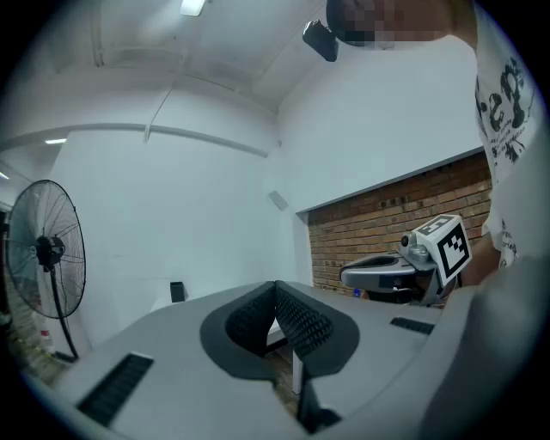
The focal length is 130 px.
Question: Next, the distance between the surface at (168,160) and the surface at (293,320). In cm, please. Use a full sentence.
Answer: distance from the surface at (168,160) to the surface at (293,320) is roughly 138.1 centimeters

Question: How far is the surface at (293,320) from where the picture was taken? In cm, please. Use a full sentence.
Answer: The distance between the lens and the surface at (293,320) is 8.1 centimeters.

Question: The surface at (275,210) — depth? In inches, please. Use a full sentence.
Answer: The distance between the lens and the surface at (275,210) is 55.3 inches.

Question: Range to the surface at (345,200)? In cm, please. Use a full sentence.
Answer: The z-distance from the camera to the surface at (345,200) is 106.1 centimeters.

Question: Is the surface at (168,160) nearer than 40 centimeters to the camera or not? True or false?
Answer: False

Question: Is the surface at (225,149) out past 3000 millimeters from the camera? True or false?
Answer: False

